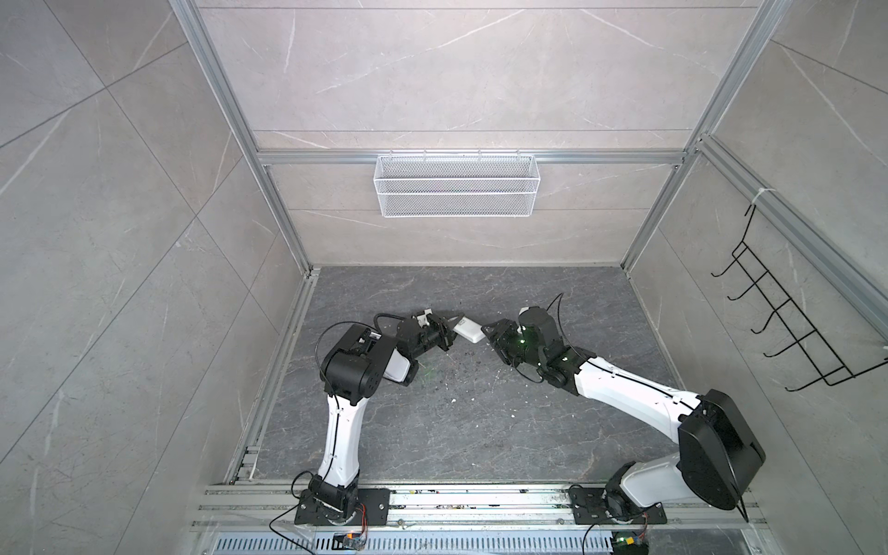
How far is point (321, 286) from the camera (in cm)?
117.6
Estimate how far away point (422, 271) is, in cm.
122.3
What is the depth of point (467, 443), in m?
0.842
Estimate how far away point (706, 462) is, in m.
0.425
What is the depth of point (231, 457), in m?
0.865
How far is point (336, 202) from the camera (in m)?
1.060
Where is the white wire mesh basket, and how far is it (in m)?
(441, 191), 0.955 m
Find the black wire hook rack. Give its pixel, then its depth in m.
(772, 291), 0.727 m
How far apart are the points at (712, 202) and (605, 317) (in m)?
0.422
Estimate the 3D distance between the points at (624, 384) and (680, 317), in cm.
62.6
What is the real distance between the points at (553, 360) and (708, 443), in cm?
27.5
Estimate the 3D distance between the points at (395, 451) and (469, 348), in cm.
34.6
